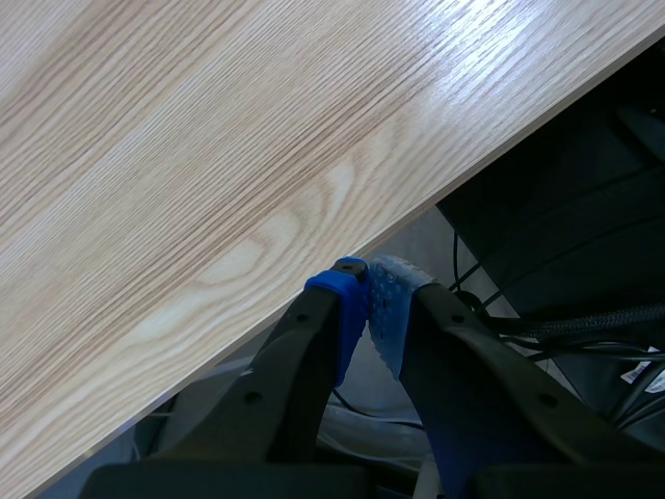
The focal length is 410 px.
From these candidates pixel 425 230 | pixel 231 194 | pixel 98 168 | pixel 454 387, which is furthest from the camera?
pixel 425 230

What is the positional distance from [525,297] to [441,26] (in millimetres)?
259

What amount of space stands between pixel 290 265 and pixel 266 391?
109 millimetres

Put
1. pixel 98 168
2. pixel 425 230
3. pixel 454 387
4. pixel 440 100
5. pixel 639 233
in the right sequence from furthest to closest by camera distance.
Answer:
1. pixel 425 230
2. pixel 639 233
3. pixel 98 168
4. pixel 440 100
5. pixel 454 387

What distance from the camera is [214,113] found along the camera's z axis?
0.192 metres

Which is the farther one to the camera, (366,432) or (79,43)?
(366,432)

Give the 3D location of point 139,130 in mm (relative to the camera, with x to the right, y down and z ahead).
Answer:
(-100, -65, 205)

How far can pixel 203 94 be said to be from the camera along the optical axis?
195 mm

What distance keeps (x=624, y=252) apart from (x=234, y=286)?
30.8 cm

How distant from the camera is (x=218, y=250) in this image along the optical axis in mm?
186

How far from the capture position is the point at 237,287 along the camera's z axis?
18.1cm

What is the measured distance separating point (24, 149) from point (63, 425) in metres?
0.156

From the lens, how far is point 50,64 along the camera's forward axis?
229 millimetres

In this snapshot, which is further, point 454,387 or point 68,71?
point 68,71

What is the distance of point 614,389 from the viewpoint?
32.8cm

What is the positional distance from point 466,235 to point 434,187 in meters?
0.234

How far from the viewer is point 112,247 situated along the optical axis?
0.206m

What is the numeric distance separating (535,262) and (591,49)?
230mm

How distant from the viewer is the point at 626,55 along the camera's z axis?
142 millimetres

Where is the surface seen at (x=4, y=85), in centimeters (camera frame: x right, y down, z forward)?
(-19.7, -10.2, 24.0)

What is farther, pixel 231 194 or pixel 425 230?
pixel 425 230

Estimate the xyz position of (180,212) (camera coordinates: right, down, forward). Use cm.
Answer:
(-7.4, -2.2, 19.4)

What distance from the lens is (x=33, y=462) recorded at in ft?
0.699
